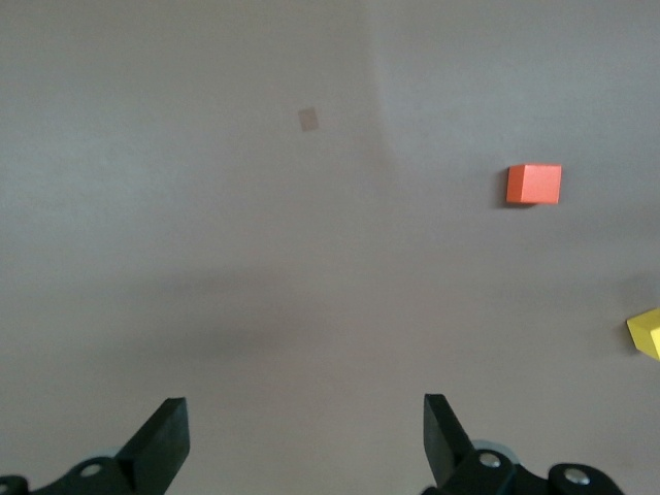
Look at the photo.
- Estimate the distance that separates the surface at [604, 446] and the orange cube seen at [534, 186]. I need it in m.
- 0.425 metres
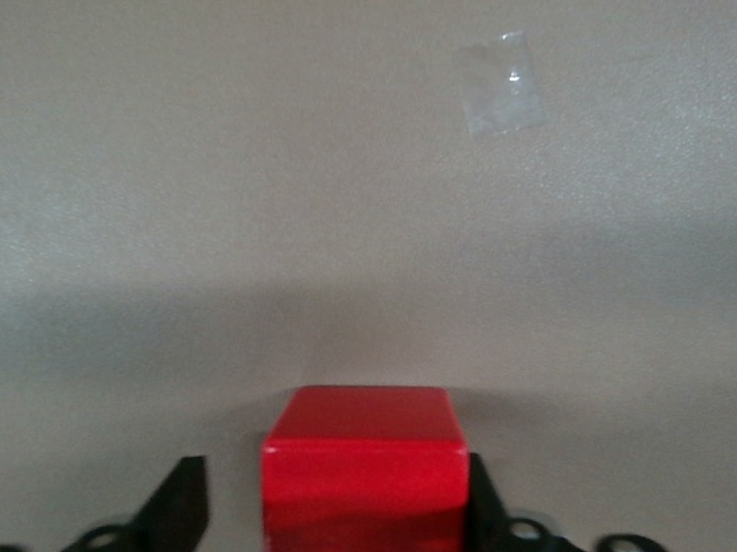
- Estimate the distance that separates the red block seen at [363, 486] and the surface at [131, 317]. I need it in m.
- 0.094 metres
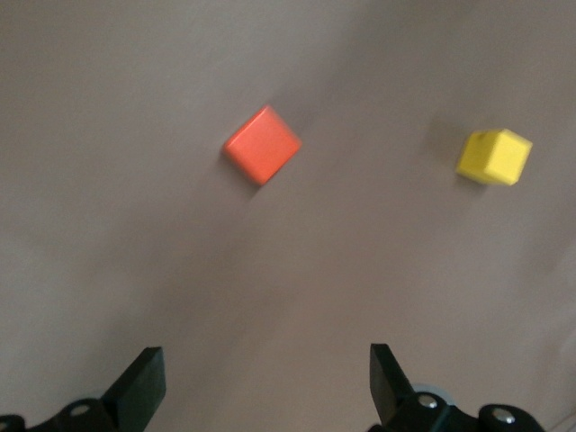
- Estimate the distance that separates the surface at [72, 212] and the yellow cube seen at [492, 156]. I need it in m.
- 0.436 metres
